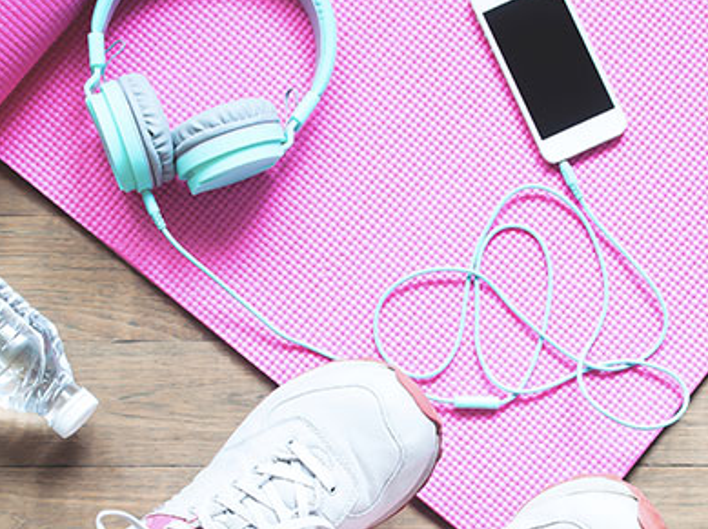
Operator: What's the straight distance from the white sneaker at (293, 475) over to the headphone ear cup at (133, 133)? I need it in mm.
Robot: 218
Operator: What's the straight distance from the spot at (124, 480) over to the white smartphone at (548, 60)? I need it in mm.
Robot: 363
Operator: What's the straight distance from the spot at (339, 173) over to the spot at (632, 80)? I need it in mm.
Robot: 188
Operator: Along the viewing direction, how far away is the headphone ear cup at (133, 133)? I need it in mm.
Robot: 848
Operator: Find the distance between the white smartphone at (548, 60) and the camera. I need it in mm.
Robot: 894
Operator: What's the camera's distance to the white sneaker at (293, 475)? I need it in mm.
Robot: 858
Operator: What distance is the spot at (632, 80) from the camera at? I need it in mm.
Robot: 899
